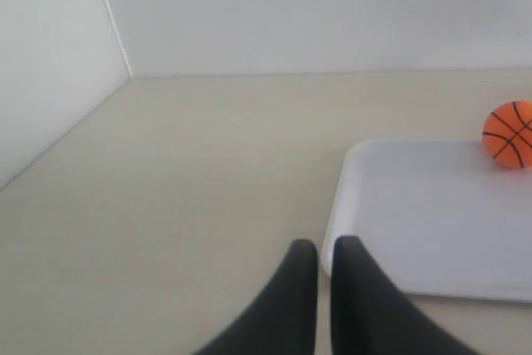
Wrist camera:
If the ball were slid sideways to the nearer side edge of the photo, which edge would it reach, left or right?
right

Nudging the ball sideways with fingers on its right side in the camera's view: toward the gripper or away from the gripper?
toward the gripper

